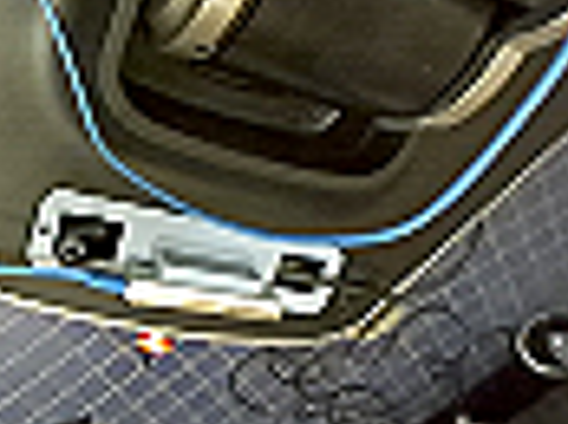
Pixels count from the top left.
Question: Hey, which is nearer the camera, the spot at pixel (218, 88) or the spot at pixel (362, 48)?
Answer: the spot at pixel (362, 48)

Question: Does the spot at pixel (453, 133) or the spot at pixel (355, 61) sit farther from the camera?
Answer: the spot at pixel (453, 133)

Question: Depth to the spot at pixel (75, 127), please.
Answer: 31.9cm

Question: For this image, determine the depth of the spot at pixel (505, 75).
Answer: 33.0cm

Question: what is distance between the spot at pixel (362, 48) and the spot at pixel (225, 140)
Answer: 9.9cm

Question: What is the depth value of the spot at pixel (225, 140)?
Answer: 35.3cm

